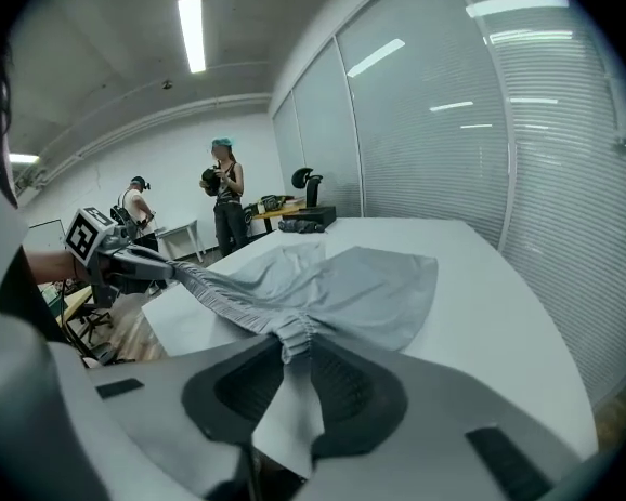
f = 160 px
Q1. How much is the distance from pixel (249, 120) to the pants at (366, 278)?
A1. About 3.50 m

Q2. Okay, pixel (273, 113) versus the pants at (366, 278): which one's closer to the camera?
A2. The pants at (366, 278)

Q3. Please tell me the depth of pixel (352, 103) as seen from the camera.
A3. About 1.10 m

